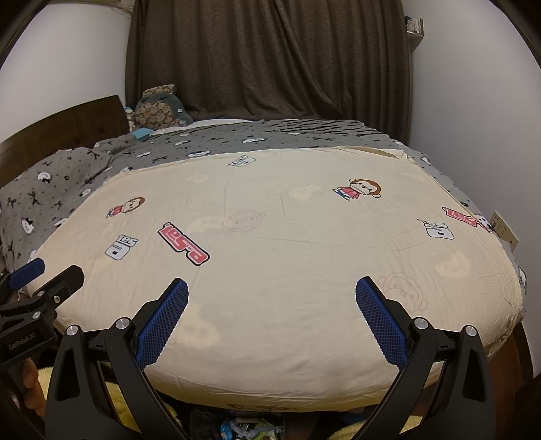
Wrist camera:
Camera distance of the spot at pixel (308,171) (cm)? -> 51.8
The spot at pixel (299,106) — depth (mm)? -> 1418
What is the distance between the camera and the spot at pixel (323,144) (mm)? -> 697
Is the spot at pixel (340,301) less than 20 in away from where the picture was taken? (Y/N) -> Y.
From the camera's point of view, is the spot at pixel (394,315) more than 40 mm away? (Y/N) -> Y.
